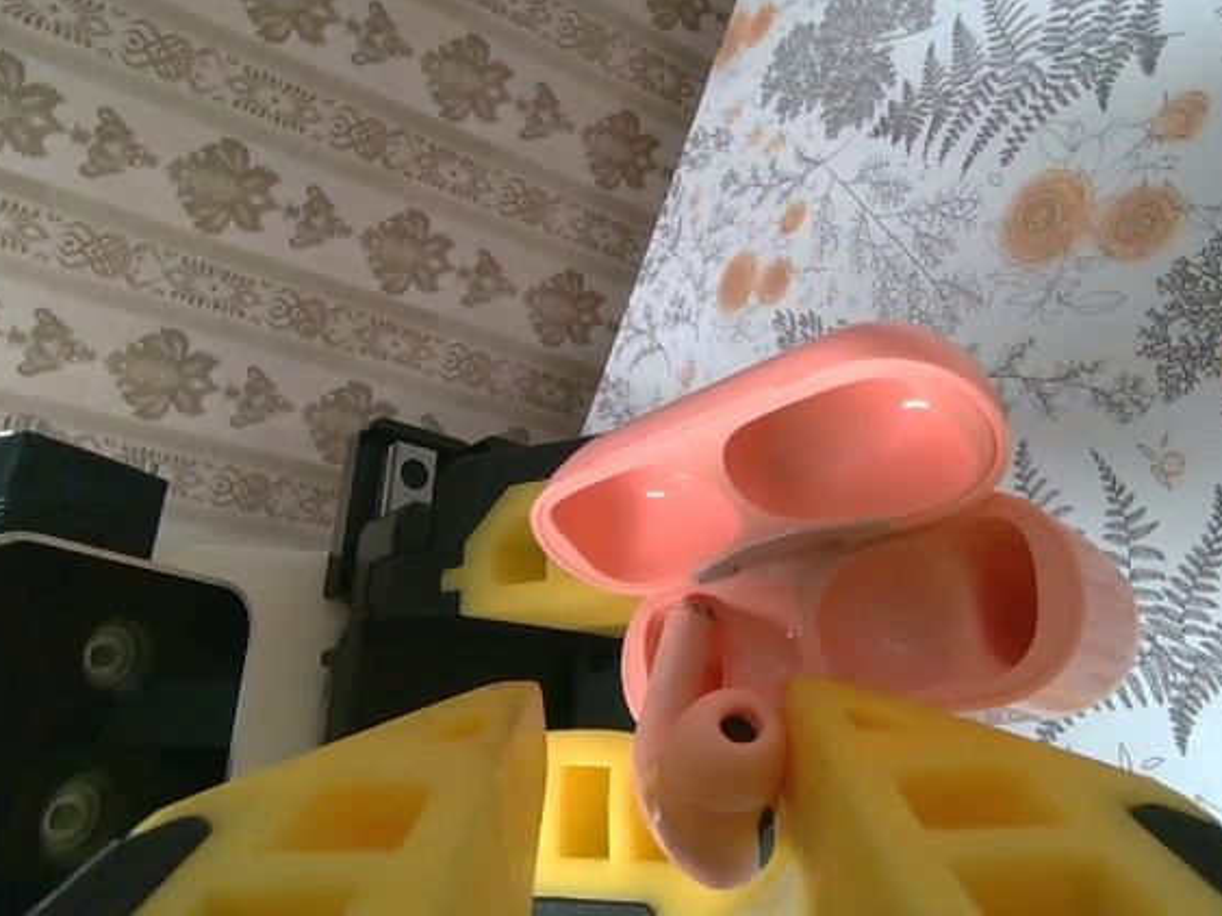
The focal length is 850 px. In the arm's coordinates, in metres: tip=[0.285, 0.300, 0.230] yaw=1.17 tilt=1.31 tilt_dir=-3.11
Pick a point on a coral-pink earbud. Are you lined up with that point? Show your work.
Coral-pink earbud: at (715, 782)
Where the gripper would land if lowered straight down: (686, 720)
Offset right in the picture ≈ 0.009 m
Offset up in the picture ≈ -0.008 m
Picture right, in the arm's axes = (cos(yaw), sin(yaw)) = (cos(1.17), sin(1.17)) = (0.390, 0.921)
Picture up, in the arm's axes = (-sin(yaw), cos(yaw)) = (-0.921, 0.390)
Move = offset right * picture right + offset up * picture up = 0.009 * (0.390, 0.921) + (-0.008) * (-0.921, 0.390) = (0.011, 0.005) m
Target = tip + move = (0.285, 0.300) + (0.011, 0.005) = (0.296, 0.305) m
Length of the move = sqrt(0.011^2 + 0.005^2) = 0.012 m
Lined up (within 0.02 m)? 0.012 < 0.02, so yes
